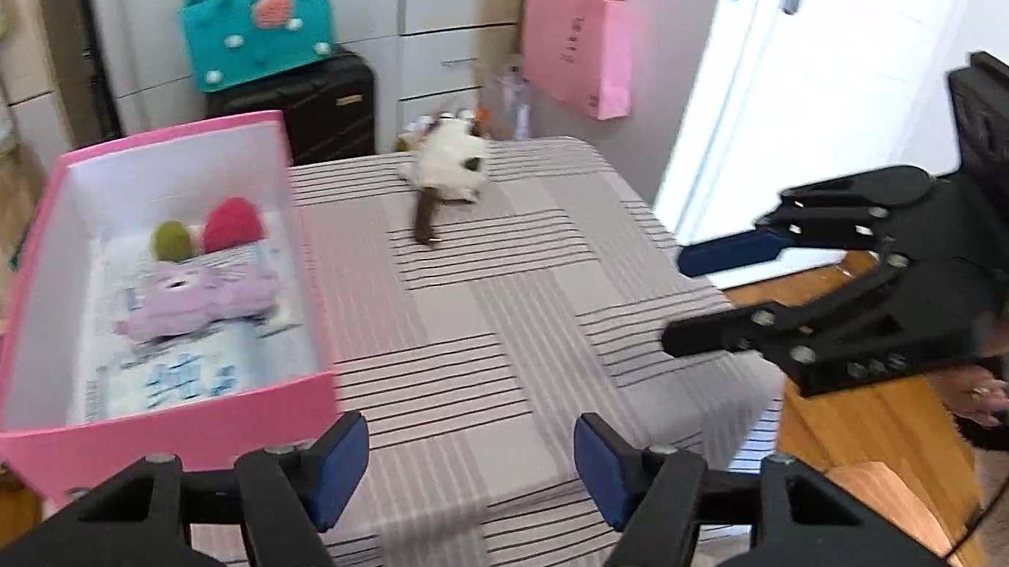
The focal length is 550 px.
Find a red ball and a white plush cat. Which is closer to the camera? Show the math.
Red ball: at (234, 222), depth: about 43.7 cm
White plush cat: at (452, 167), depth: about 49.8 cm
Depths: 43.7 < 49.8
Answer: red ball
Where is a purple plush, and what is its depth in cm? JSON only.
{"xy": [200, 299], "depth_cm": 33.8}
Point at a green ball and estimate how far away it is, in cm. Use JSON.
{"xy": [170, 239], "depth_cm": 41.6}
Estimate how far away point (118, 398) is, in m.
0.308
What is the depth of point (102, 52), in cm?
89.6
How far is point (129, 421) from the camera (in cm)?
22.0
